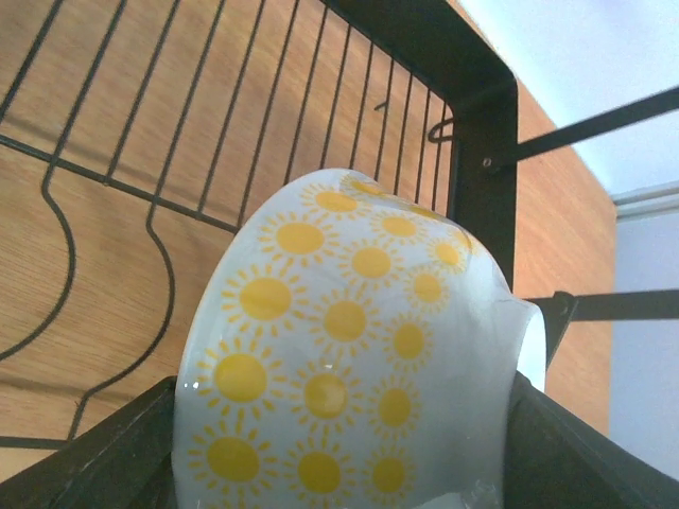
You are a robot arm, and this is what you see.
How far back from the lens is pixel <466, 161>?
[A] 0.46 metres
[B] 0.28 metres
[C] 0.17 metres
B
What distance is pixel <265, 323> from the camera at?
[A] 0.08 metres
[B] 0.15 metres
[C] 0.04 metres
A
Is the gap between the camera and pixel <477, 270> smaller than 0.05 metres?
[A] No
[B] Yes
A
